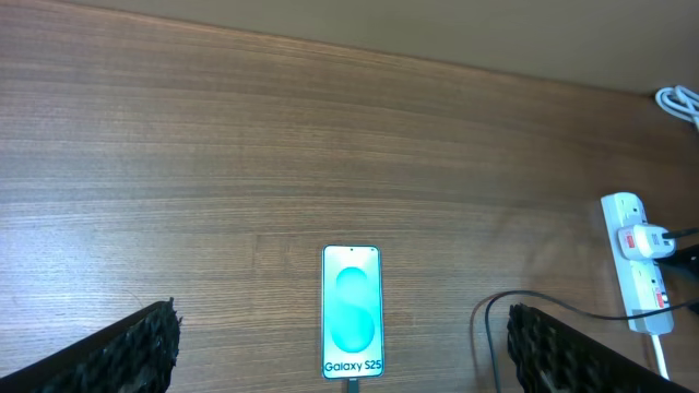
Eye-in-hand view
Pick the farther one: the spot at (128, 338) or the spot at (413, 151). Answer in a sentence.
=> Of the spot at (128, 338) and the spot at (413, 151), the more distant from the viewpoint is the spot at (413, 151).
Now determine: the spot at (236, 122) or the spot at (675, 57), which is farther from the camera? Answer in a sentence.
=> Given the spot at (236, 122) and the spot at (675, 57), the farther one from the lens is the spot at (675, 57).
